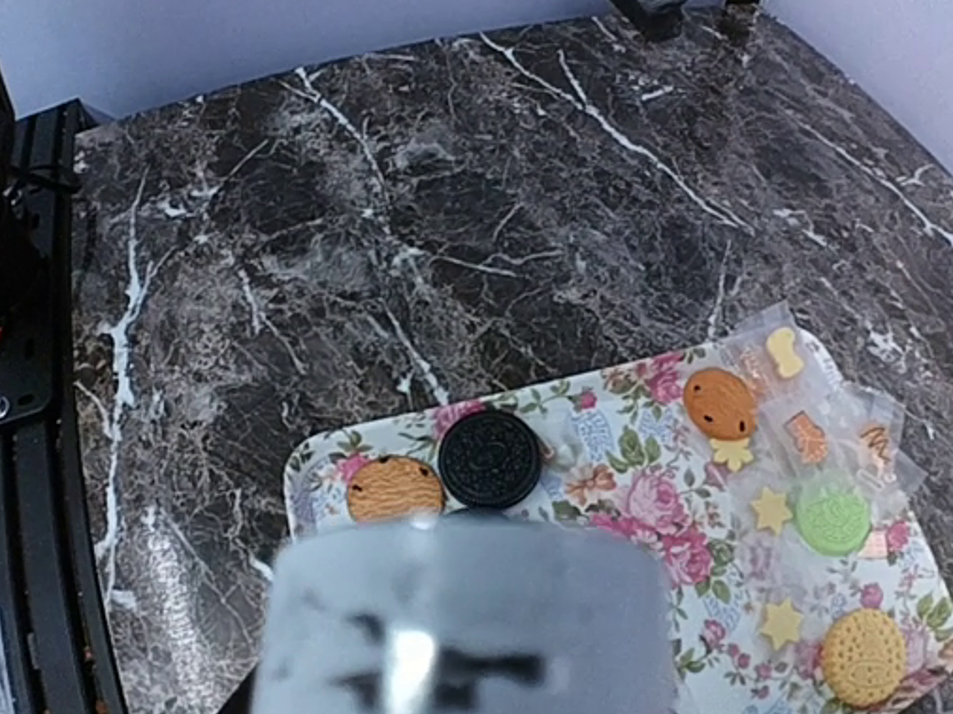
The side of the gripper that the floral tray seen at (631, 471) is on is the right.
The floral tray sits 29 centimeters from the camera.
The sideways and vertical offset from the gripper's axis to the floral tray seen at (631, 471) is 9 centimeters right and 10 centimeters down.
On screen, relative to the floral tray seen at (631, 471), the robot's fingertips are lower.
